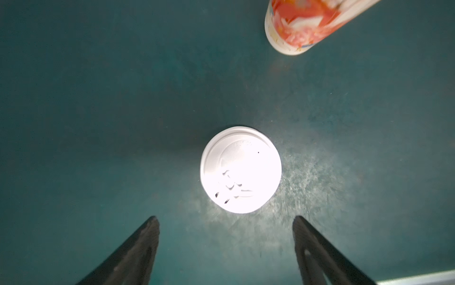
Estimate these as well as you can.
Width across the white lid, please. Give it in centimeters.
about 8.9 cm
